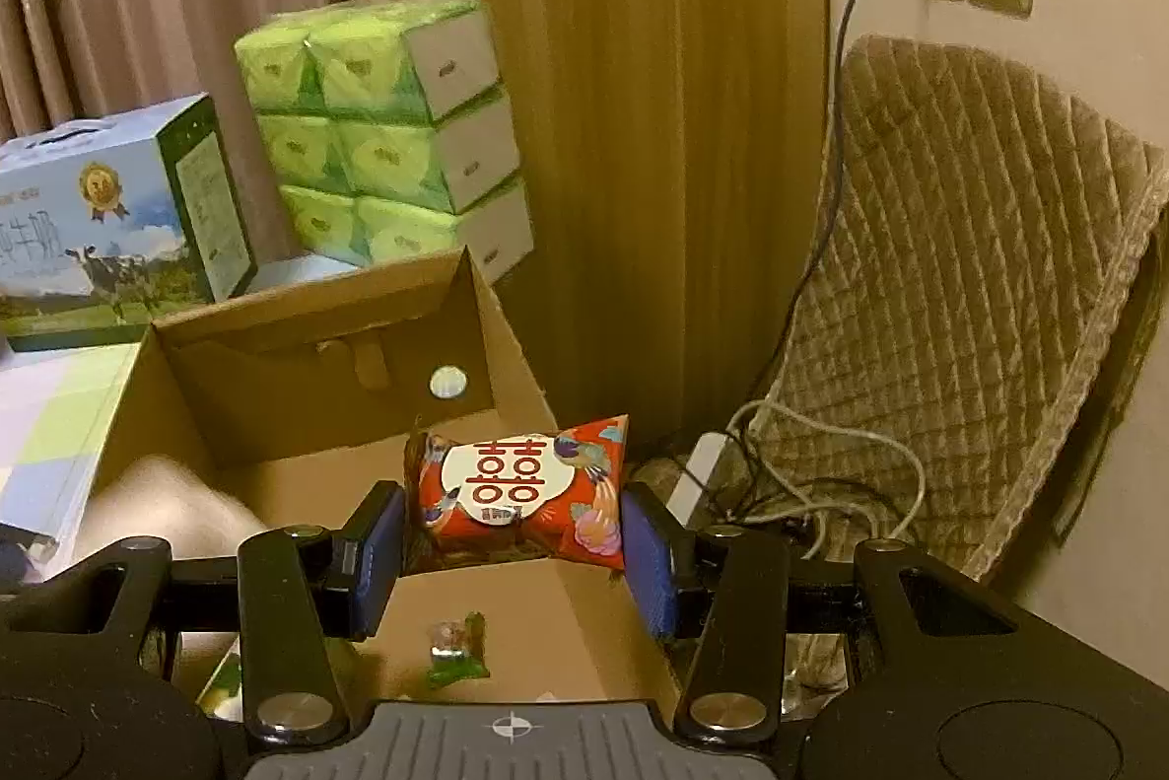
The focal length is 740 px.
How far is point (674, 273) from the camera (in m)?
0.886
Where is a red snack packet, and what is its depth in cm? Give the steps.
Position in the image: (525, 492)
Opposite edges: (411, 486), (616, 492)
Size in the image = sqrt((616 - 411)^2 + (492 - 486)^2) = 205 px
Real size: about 4.0 cm
Distance = focal length * real size / size in the image = 740 * 4.0 / 205 = 14.4 cm
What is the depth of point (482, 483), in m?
0.142
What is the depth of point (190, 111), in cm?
60.5
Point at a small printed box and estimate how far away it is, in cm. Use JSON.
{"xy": [104, 225], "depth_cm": 59.1}
